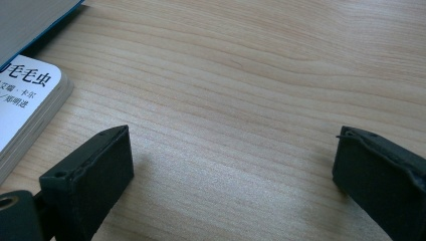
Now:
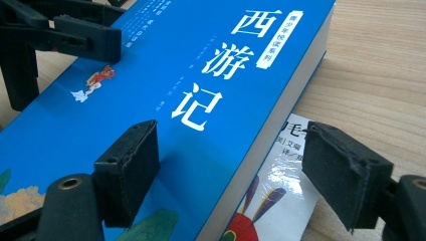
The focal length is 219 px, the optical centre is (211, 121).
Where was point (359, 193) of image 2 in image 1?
on the gripper
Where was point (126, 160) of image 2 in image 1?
on the gripper
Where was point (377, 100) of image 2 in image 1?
[123, 44]
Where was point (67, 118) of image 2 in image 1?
out of view
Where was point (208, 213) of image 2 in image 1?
out of view
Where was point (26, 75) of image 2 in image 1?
out of view
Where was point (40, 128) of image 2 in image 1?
out of view
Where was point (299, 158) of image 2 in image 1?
[10, 99]
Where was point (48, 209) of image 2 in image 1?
on the gripper
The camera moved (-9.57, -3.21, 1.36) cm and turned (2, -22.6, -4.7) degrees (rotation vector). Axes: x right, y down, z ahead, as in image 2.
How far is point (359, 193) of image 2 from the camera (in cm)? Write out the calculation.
Match in image 1: it moves with the camera, so can't triangulate
Depth by eye ≈ 6.2 cm
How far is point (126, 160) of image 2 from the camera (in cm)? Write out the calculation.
Match in image 1: it moves with the camera, so can't triangulate
Depth by eye ≈ 6.4 cm
